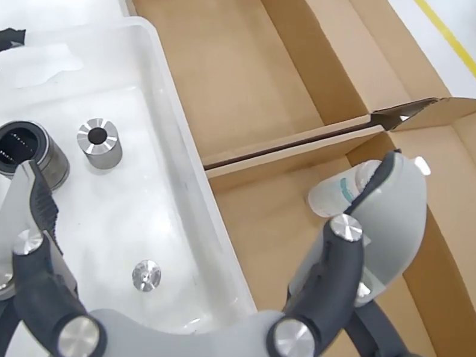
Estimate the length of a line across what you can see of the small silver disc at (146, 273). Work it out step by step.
True size ≈ 2.9 cm
Edges: (146, 260), (146, 292)
Size in the image = 292 - 260 = 32 px
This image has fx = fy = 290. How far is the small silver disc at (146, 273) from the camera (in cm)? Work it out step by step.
Depth = focal length * true size / size in the image = 290 * 2.9 / 32 = 26.3 cm
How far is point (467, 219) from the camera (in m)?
0.30
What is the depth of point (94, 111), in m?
0.34
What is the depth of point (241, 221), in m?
0.31
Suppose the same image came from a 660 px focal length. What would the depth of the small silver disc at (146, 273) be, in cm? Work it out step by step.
Depth = focal length * true size / size in the image = 660 * 2.9 / 32 = 59.8 cm
